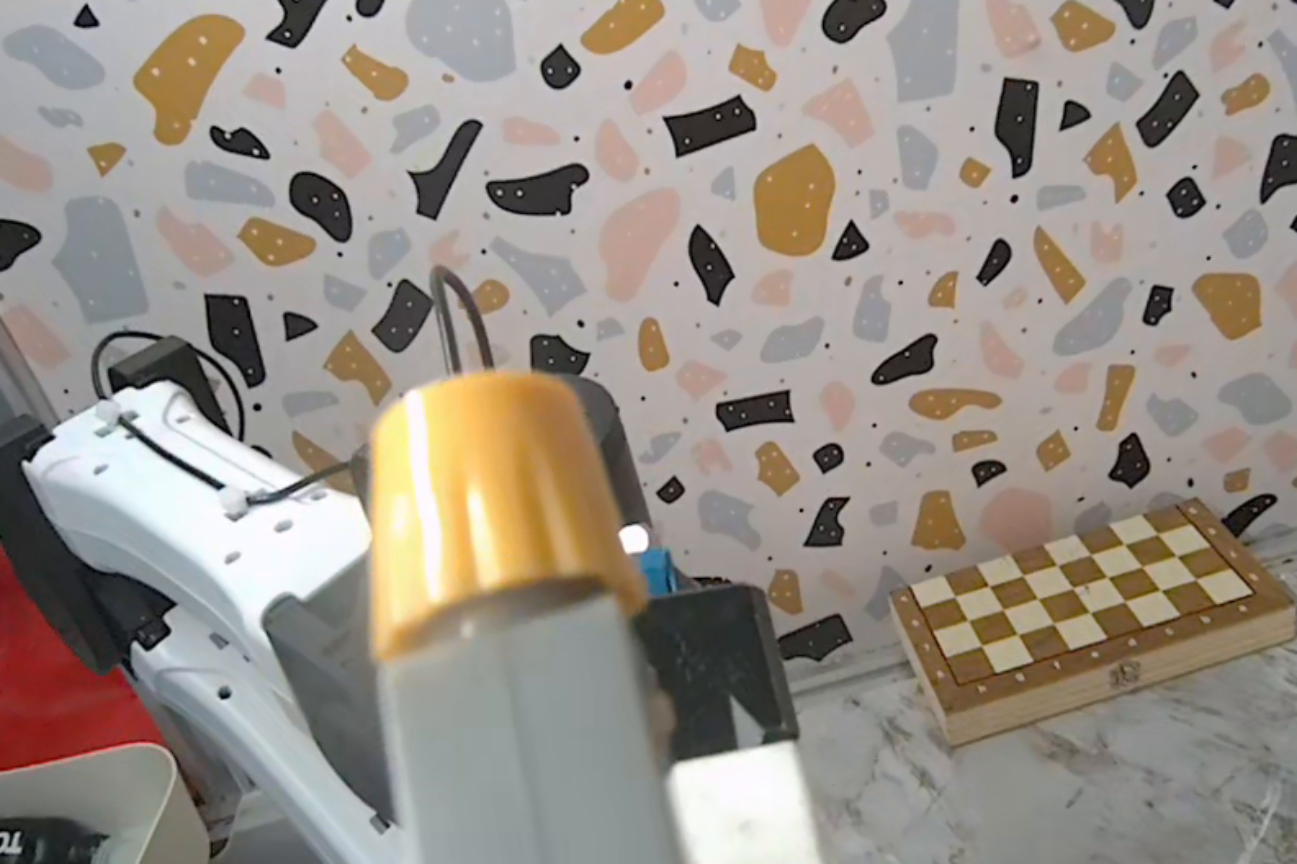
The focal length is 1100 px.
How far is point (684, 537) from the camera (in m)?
0.789
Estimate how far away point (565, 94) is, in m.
0.640
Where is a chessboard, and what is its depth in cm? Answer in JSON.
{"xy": [1144, 599], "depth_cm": 73.9}
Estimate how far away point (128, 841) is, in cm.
72.4
